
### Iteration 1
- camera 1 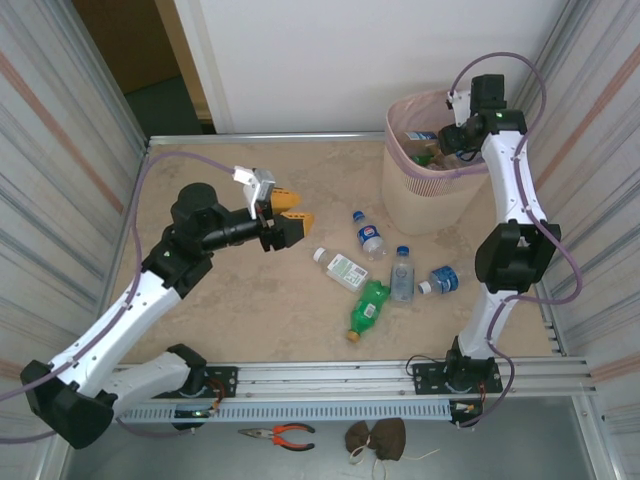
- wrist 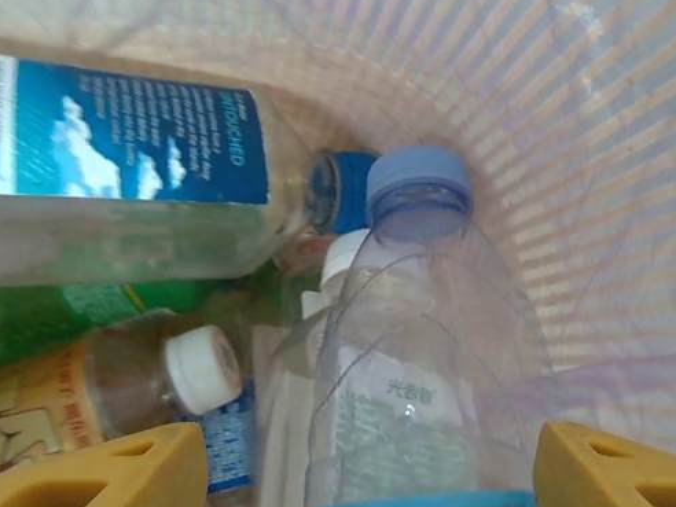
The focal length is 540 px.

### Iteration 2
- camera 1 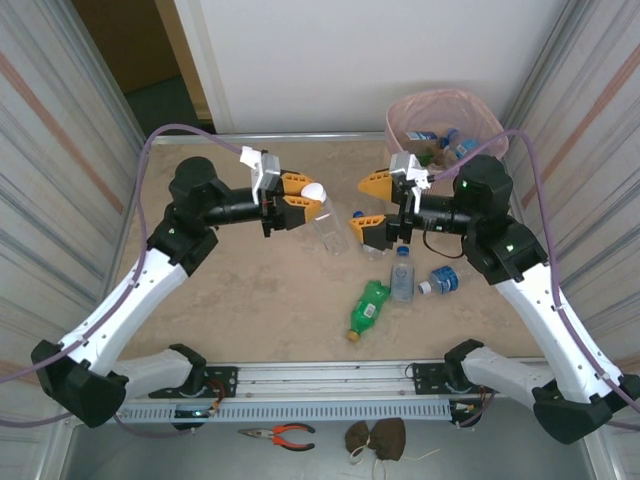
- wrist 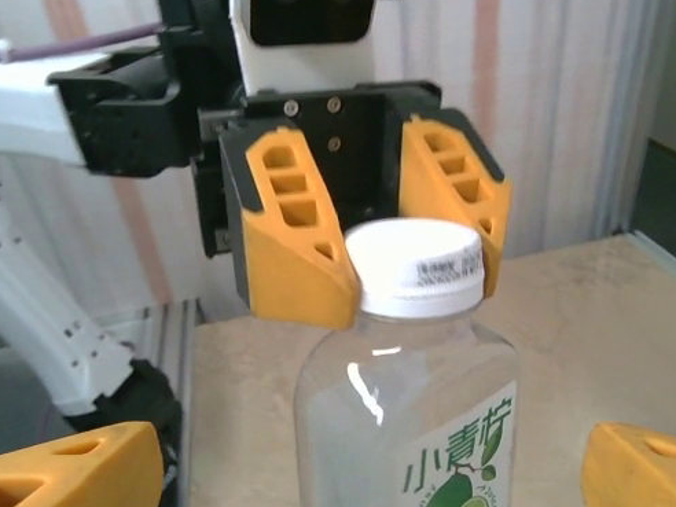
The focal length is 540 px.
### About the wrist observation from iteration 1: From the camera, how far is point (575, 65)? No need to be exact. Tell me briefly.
Estimated at 111 mm.

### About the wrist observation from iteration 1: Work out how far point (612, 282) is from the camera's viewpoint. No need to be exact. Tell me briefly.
It's about 116 mm away.

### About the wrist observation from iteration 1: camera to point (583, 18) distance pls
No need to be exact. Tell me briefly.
Somewhere near 103 mm.

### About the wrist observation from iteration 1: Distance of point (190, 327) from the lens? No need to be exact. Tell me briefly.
215 mm from the camera.

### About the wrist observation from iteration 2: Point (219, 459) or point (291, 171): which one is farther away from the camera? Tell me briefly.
Probably point (219, 459).

